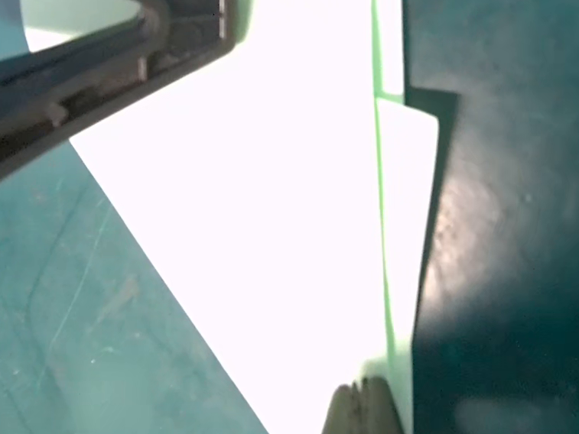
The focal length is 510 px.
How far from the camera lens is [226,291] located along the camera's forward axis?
0.373ft

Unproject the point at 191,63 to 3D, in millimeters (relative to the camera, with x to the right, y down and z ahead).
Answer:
(-17, -27, 92)

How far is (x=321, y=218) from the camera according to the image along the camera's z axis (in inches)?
3.73

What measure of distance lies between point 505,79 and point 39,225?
0.404 feet

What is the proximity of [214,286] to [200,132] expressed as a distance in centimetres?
3.1

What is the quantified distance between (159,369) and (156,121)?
57 mm

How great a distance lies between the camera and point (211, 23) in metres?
0.091

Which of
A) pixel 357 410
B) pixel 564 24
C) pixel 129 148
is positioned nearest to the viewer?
pixel 564 24

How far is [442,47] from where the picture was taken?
0.074 meters

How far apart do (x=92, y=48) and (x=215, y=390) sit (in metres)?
0.075

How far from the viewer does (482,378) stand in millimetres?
88

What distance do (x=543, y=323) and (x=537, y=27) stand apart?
1.66 inches

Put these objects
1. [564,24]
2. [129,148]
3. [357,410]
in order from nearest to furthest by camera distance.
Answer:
1. [564,24]
2. [357,410]
3. [129,148]

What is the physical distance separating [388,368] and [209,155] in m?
0.051

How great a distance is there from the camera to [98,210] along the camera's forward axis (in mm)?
130

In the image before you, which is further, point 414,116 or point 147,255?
point 147,255

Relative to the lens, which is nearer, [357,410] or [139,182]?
[357,410]

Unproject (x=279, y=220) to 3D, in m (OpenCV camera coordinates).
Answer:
(-0.001, 0.000, 0.100)

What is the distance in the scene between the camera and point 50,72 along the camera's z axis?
80mm

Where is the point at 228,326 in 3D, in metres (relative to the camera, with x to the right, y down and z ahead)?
(-0.012, 0.020, 0.116)

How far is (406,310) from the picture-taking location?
0.091m

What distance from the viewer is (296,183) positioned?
9.6 cm

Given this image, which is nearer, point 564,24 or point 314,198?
point 564,24
